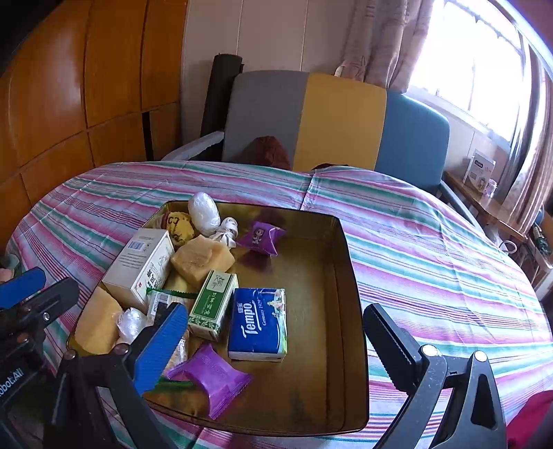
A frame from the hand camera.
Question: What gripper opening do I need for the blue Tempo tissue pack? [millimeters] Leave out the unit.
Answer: 51

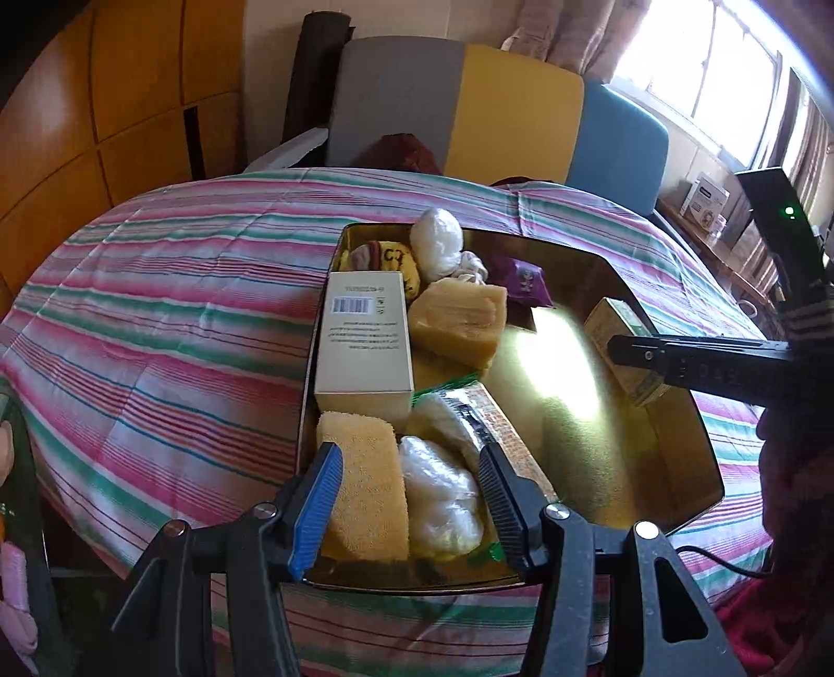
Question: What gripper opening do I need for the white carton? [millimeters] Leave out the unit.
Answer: 51

